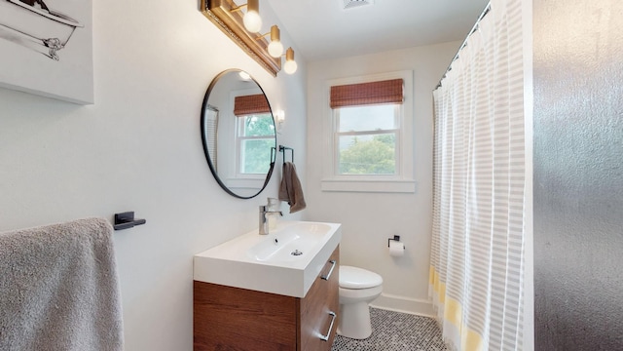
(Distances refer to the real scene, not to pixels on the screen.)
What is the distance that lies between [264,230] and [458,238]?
1.24 metres

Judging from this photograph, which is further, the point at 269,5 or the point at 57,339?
the point at 269,5

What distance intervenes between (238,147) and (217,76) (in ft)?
1.24

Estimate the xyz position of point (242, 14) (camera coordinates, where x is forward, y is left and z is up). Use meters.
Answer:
(1.28, 0.38, 0.90)

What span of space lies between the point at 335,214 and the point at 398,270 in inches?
31.7

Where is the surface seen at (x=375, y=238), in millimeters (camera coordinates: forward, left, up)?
(2273, -632, -622)

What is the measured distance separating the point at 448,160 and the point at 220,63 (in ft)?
5.29

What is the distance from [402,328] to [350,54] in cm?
255

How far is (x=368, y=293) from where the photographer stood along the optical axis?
1706 millimetres

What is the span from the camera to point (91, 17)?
63 cm

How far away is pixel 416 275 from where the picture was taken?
7.11 ft

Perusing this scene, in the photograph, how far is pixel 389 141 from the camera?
230 cm

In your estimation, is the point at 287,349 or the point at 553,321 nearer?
the point at 553,321

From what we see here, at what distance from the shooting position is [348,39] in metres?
2.06

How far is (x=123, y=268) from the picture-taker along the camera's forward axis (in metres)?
0.73

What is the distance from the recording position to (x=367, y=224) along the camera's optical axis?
230 centimetres

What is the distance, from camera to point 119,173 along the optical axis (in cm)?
72

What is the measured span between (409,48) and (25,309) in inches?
107

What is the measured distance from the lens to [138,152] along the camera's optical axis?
78 centimetres

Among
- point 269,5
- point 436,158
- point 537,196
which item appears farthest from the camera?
point 436,158

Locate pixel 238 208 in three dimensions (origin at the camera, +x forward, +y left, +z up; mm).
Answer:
(1328, 420, -189)

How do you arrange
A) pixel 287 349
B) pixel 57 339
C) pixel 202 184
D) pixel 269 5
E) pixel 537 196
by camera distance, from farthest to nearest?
pixel 269 5
pixel 202 184
pixel 287 349
pixel 537 196
pixel 57 339

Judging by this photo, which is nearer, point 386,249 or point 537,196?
point 537,196
